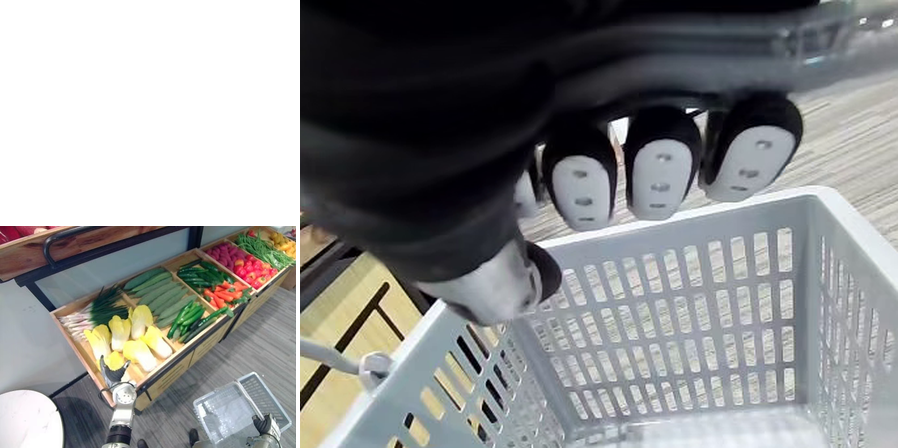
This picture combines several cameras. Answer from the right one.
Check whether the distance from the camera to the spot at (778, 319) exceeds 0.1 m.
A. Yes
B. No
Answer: A
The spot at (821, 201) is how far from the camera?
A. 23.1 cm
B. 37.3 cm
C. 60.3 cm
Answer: A
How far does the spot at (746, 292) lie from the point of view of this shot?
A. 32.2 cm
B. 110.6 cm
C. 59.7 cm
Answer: A
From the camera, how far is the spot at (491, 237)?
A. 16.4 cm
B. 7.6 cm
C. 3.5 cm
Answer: B
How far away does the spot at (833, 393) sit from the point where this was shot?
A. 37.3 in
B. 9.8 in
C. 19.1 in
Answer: B
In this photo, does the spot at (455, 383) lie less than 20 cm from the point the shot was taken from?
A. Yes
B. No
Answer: B
